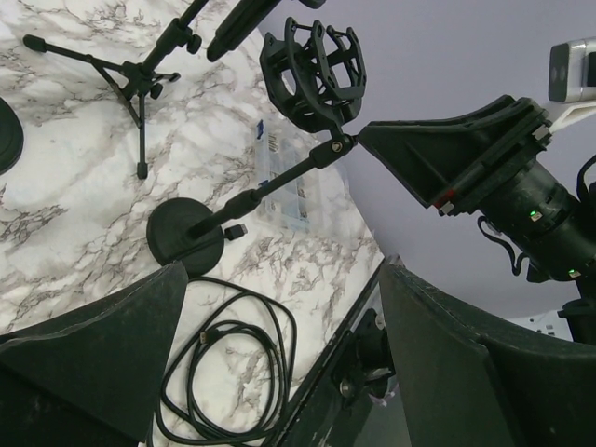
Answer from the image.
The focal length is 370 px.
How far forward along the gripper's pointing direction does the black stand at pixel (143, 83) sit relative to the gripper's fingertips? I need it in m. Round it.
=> ~0.34 metres
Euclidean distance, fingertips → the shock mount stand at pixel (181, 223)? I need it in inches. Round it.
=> ~14 inches
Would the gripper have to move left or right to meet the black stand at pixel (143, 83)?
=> left
